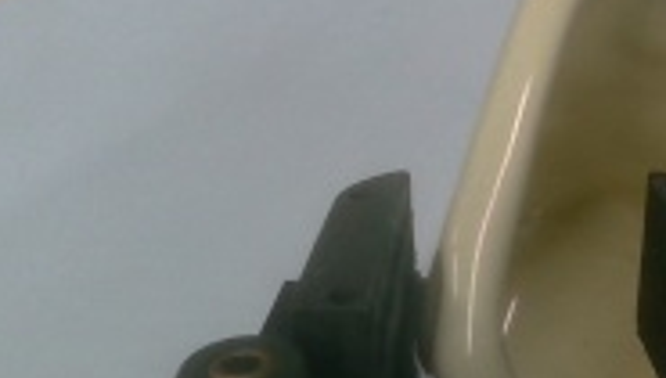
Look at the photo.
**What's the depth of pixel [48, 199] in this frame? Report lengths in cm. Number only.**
20.0

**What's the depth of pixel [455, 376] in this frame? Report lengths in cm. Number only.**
8.3

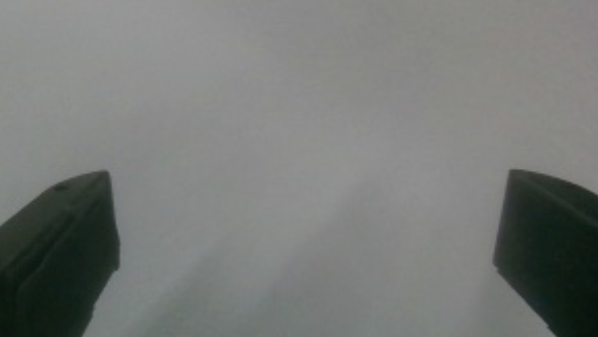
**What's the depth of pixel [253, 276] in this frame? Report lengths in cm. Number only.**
13.3

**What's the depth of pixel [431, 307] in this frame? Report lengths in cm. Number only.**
13.5

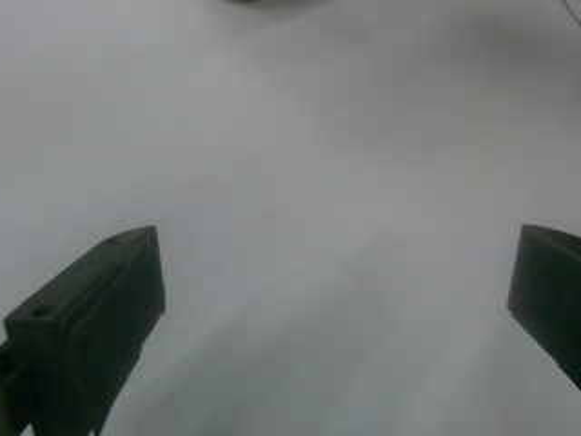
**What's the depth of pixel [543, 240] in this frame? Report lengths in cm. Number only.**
8.1

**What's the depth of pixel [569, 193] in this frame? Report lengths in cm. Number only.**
19.0

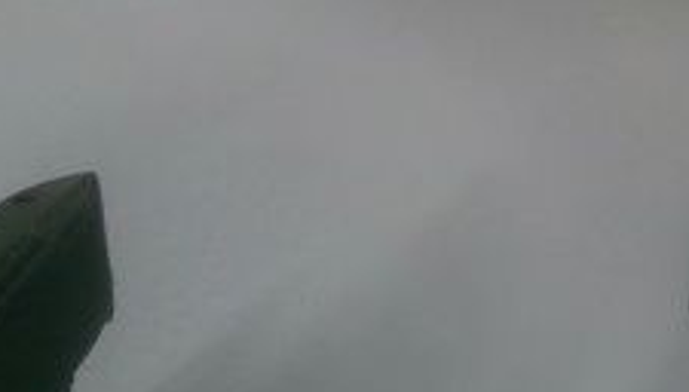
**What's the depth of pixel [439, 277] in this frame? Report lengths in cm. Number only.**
15.1

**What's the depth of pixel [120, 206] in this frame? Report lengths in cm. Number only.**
15.1

